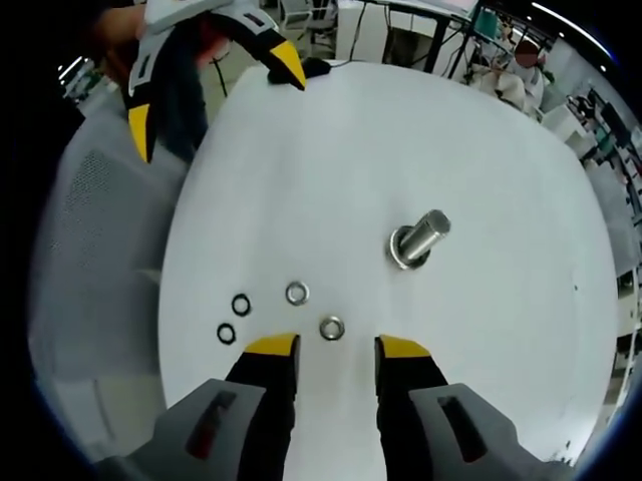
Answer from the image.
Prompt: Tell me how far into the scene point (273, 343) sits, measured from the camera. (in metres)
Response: 0.091 m or so.

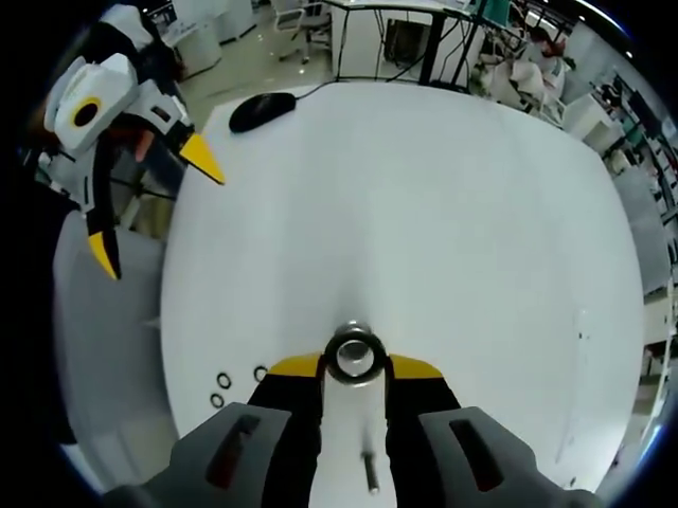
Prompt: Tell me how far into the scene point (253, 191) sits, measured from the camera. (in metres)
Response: 0.244 m or so.

